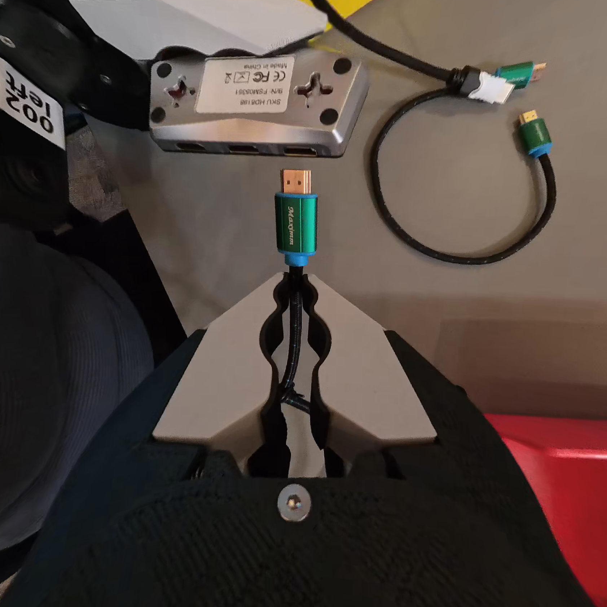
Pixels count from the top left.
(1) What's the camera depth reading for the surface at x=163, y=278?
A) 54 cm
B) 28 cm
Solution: B)
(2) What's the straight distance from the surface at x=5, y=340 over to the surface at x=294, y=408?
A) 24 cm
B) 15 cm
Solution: A)
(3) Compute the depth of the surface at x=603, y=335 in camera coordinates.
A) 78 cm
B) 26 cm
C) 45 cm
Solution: B)
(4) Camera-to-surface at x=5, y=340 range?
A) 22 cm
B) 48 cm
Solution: A)
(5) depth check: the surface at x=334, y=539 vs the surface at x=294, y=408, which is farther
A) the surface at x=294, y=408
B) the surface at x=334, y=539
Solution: A)
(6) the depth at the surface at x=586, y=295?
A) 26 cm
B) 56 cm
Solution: A)
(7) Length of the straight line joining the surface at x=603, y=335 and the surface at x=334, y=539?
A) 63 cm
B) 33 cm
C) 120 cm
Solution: B)
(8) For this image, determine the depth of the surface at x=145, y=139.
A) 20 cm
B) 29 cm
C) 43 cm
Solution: B)
